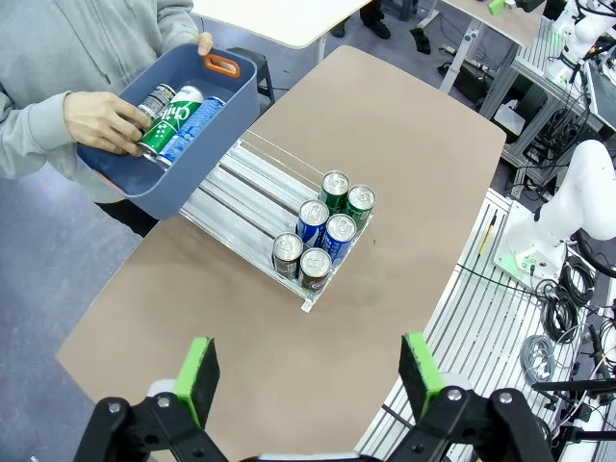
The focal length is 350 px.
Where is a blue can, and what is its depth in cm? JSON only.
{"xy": [341, 228], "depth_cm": 58.2}
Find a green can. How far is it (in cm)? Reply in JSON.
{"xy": [187, 101], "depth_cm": 51.7}
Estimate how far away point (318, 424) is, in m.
0.576
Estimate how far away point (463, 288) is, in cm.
85.0
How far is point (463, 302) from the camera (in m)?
0.834
